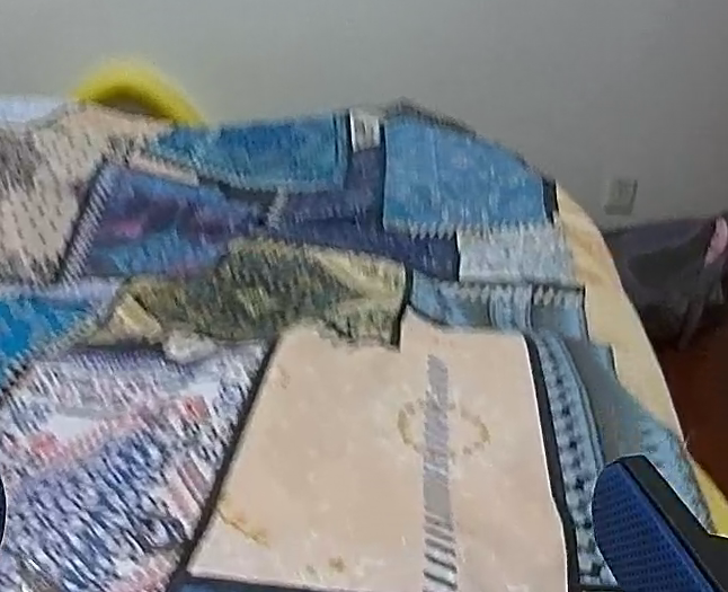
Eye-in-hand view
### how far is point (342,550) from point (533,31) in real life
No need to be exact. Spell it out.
five feet

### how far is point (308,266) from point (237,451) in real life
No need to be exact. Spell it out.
one foot

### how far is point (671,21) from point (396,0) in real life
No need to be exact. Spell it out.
two feet

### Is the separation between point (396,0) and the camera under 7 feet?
yep

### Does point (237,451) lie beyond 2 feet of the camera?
nope

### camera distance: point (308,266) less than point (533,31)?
yep

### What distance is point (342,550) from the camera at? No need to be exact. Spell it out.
one foot

